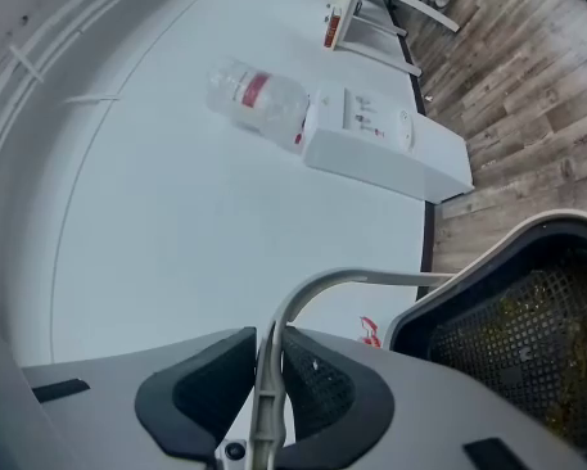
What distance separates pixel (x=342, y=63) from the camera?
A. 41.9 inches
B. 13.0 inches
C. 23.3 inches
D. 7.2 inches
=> A. 41.9 inches
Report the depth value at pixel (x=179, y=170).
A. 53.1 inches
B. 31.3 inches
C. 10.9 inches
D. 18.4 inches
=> B. 31.3 inches
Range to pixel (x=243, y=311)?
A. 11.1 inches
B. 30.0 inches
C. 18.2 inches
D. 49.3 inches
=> B. 30.0 inches
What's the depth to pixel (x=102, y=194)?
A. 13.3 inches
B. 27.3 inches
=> B. 27.3 inches
